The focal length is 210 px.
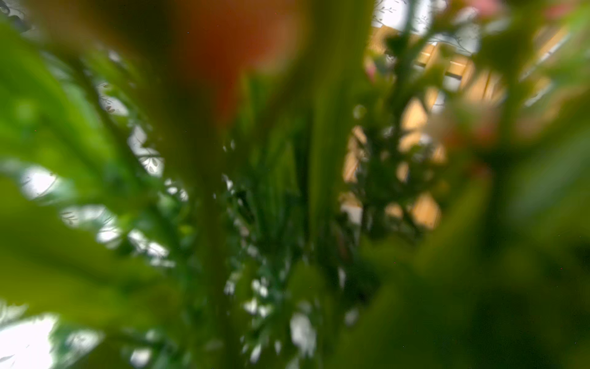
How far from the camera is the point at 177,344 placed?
9.2cm

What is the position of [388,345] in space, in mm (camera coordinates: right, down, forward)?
(37, 55, 74)

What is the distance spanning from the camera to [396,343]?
0.074m

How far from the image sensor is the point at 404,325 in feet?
0.251

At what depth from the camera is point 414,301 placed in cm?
8.1

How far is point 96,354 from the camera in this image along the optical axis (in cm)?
6.2

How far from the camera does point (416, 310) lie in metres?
0.080

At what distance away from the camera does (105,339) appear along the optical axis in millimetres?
71

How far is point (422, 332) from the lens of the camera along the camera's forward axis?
2.66 inches

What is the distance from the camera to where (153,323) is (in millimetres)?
75
